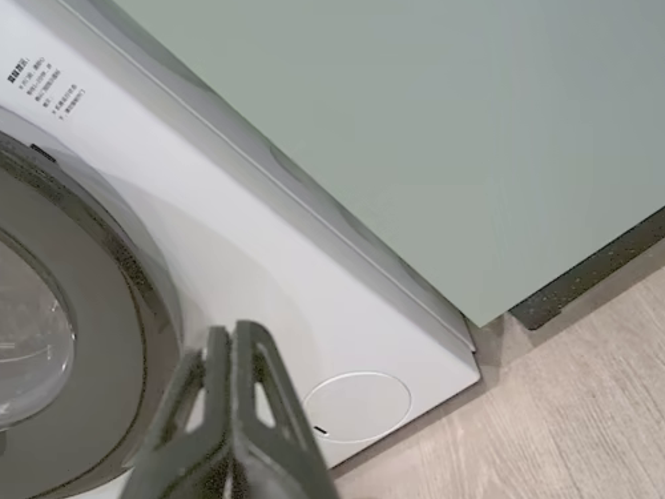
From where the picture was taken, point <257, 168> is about 19.9 in away.
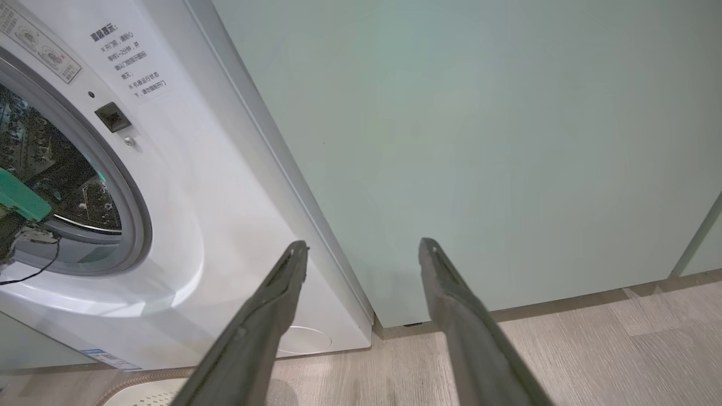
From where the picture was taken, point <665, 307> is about 16.1 in away.
